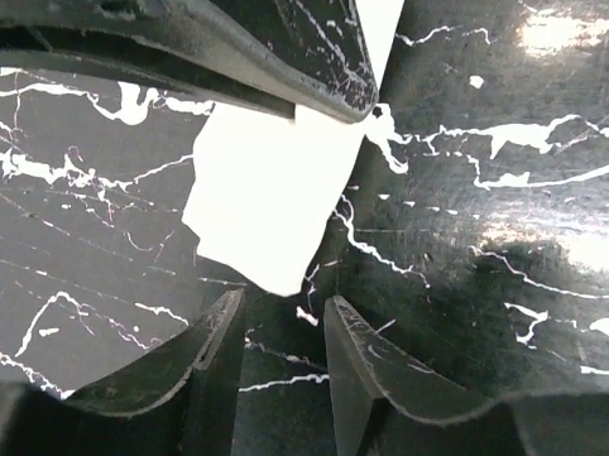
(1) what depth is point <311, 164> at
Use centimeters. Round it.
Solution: 16 cm
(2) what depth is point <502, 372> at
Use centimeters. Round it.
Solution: 13 cm
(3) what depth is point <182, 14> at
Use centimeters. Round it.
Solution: 7 cm
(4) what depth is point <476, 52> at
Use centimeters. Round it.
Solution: 15 cm
